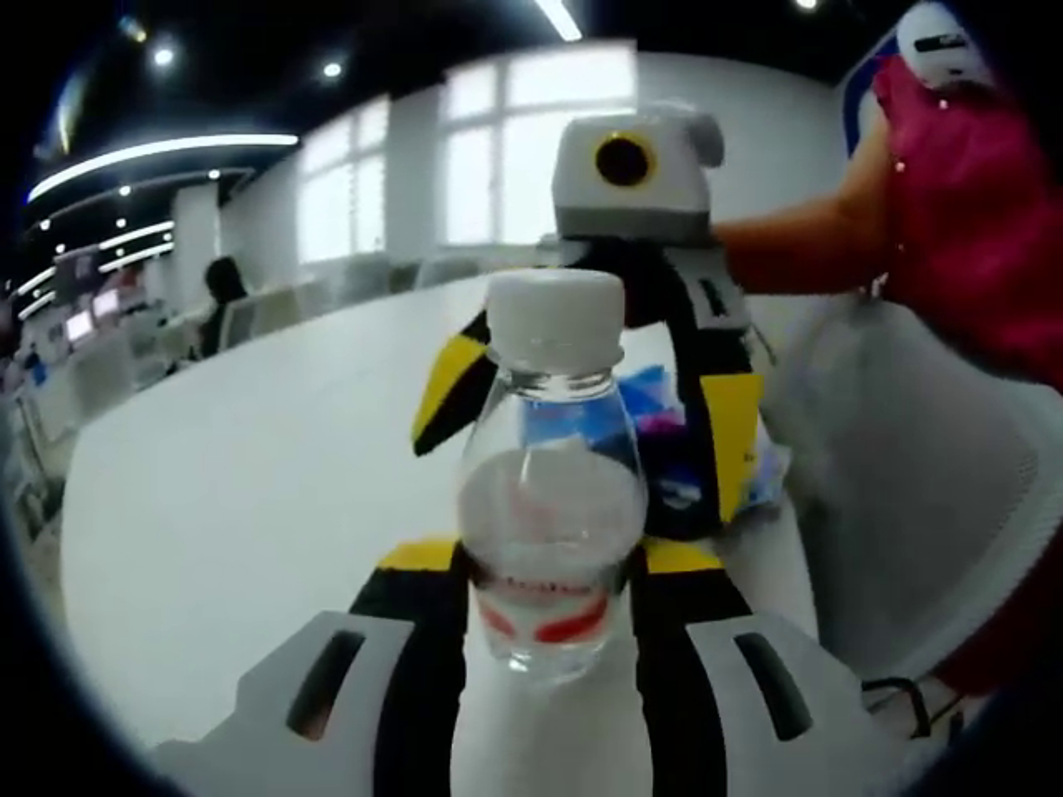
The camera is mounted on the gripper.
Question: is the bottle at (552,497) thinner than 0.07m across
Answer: yep

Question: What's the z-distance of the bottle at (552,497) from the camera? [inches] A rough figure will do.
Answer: 3in.

